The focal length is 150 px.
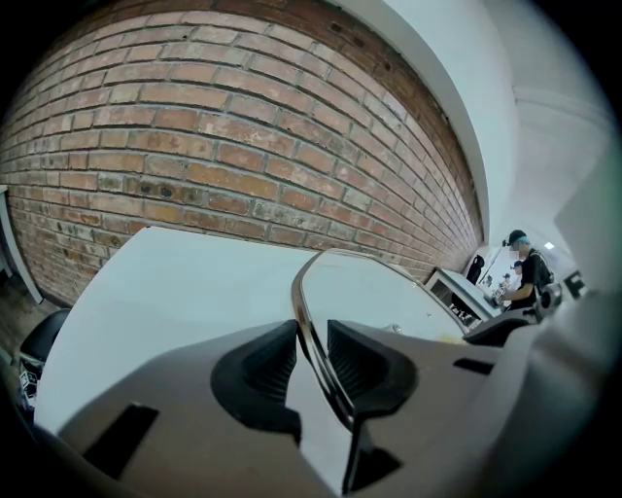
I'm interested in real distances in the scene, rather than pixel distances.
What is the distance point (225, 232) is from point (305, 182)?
263 mm

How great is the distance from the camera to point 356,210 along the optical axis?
48.6cm

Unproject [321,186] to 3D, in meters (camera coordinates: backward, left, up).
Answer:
(-0.402, -0.032, 0.182)

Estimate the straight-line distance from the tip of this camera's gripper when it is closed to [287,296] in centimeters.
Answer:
12.0

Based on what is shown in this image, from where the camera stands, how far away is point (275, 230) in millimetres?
426

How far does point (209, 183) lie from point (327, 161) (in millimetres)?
312

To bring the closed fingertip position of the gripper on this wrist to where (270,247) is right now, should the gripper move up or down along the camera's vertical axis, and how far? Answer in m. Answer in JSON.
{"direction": "up", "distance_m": 0.057}

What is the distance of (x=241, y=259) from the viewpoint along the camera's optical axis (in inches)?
9.70

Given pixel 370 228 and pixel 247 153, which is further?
pixel 370 228

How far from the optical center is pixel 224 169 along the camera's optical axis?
29.9 centimetres

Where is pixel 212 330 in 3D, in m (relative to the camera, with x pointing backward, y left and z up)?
(-0.131, 0.107, -0.088)

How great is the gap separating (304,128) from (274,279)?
36.3cm

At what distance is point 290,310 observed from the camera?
0.200 metres

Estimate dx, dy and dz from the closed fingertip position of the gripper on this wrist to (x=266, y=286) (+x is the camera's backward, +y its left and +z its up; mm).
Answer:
(-110, 76, -4)

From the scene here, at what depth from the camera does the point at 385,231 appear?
23.21 inches

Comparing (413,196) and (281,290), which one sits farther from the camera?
(413,196)

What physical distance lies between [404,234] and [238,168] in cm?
74.1

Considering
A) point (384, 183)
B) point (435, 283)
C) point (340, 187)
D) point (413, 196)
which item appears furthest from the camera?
point (435, 283)

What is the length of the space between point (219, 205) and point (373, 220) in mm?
520

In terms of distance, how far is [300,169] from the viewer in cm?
36.0

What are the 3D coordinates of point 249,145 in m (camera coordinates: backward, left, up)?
(-0.290, 0.143, 0.245)

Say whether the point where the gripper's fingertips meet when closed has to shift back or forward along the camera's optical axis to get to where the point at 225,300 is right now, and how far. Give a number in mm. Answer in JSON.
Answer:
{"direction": "forward", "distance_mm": 60}

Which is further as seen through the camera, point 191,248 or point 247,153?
point 247,153

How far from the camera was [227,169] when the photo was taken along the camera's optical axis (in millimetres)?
302

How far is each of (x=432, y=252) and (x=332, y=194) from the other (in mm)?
973

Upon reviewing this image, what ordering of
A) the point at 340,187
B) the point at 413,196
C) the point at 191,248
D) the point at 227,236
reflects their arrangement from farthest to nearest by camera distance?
the point at 413,196
the point at 340,187
the point at 227,236
the point at 191,248

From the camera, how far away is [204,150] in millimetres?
259
